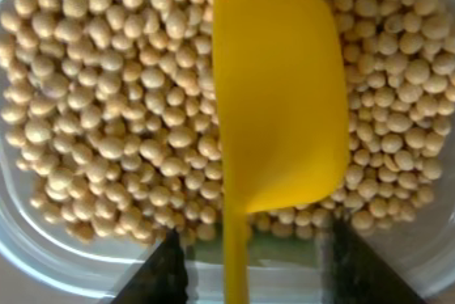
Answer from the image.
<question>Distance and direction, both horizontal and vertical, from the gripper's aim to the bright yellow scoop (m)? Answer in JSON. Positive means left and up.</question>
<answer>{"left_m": -0.008, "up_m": 0.039}</answer>
